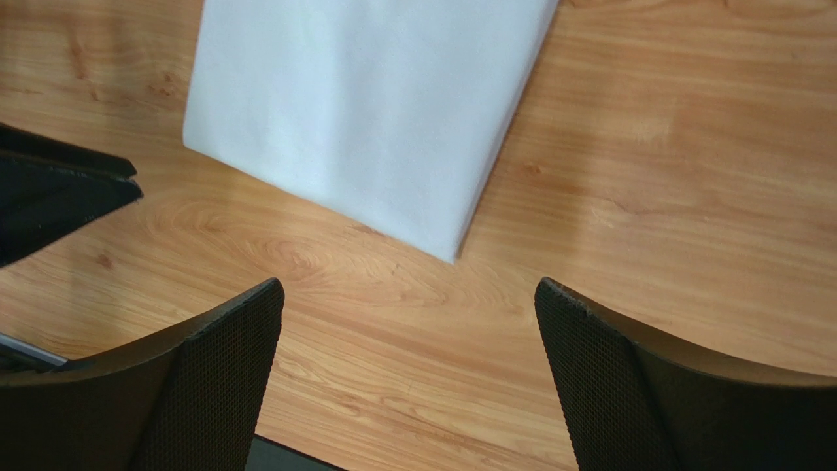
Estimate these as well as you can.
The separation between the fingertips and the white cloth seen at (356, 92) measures 15.8 centimeters.
